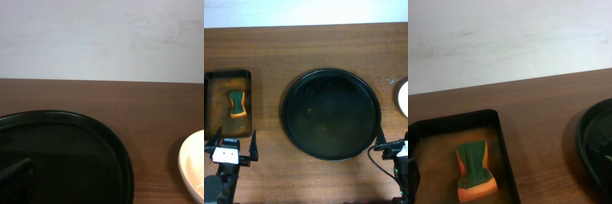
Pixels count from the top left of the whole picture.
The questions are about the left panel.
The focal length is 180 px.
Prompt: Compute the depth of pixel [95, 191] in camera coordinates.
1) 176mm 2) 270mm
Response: 2)

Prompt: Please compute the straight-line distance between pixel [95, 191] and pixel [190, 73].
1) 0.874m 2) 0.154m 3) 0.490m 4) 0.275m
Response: 3)

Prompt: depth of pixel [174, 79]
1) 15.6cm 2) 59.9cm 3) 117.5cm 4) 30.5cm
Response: 2)

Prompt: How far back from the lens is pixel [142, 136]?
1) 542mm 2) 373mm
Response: 2)

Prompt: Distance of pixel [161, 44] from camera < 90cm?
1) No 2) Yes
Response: 2)

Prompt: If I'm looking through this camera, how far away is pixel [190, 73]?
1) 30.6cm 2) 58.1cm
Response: 2)

